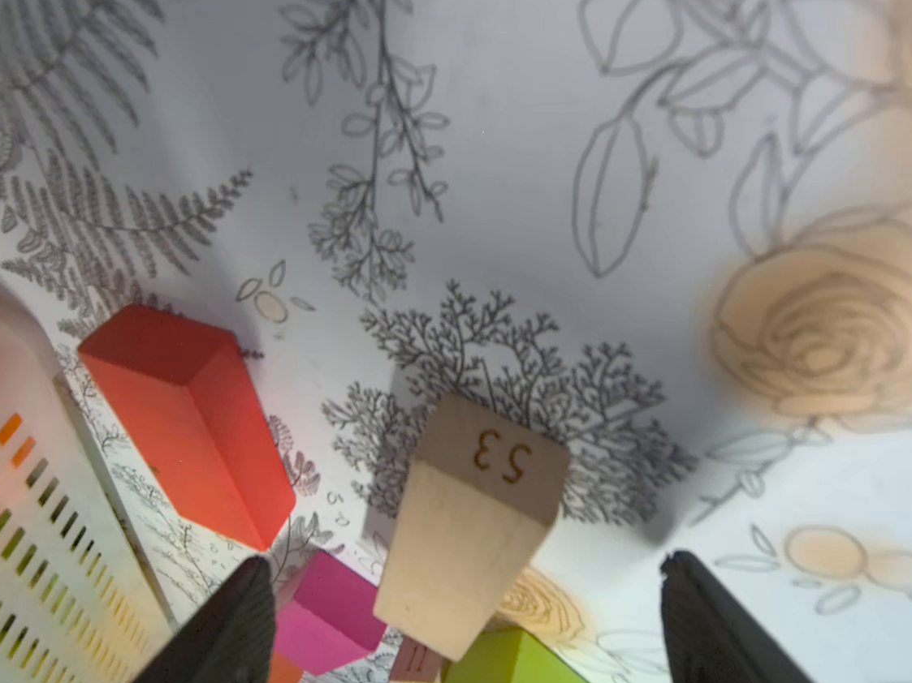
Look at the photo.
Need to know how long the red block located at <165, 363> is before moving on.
Roughly 6.7cm.

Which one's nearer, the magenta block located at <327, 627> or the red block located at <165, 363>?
The red block.

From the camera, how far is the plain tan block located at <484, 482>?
Roughly 9.1cm.

